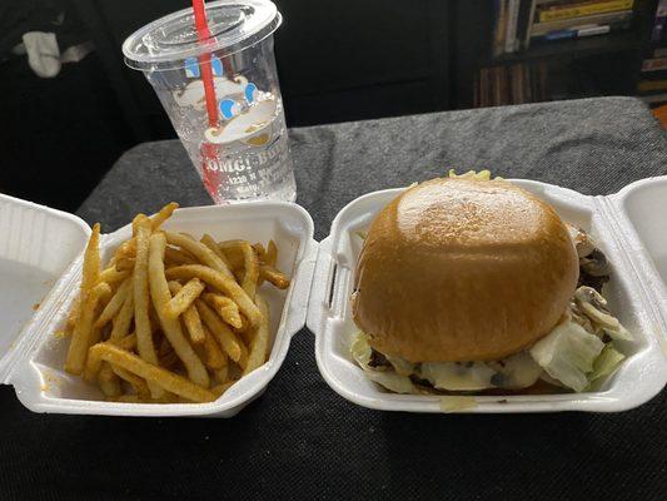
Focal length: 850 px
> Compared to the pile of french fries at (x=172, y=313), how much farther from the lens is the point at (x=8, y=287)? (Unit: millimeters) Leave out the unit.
135
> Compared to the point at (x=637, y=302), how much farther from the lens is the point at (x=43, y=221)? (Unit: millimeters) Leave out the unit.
158
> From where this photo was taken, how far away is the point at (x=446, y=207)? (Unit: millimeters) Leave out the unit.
415
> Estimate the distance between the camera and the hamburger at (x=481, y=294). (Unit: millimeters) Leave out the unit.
391
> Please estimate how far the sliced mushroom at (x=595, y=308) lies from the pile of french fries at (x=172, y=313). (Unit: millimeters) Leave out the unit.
215
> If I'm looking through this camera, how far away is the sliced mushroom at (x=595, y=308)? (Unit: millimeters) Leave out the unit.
418
